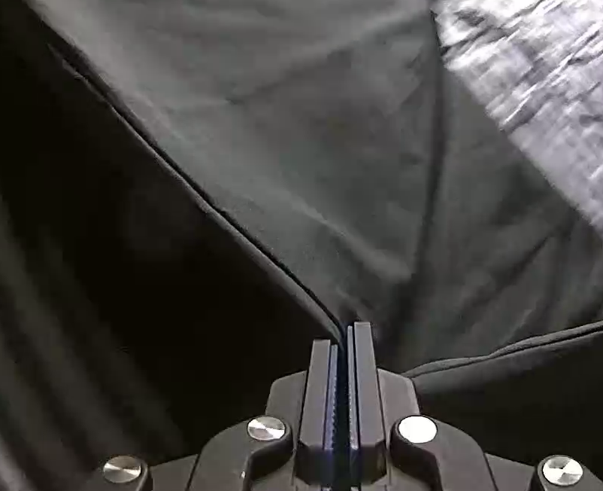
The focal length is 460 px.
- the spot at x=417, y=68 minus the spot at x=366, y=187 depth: 5 centimeters
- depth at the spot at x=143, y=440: 15 centimeters
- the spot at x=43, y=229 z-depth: 17 centimeters
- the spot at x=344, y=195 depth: 22 centimeters
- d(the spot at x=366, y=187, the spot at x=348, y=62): 9 centimeters
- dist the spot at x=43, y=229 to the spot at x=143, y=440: 9 centimeters
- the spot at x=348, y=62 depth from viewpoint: 26 centimeters
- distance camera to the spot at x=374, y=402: 9 centimeters
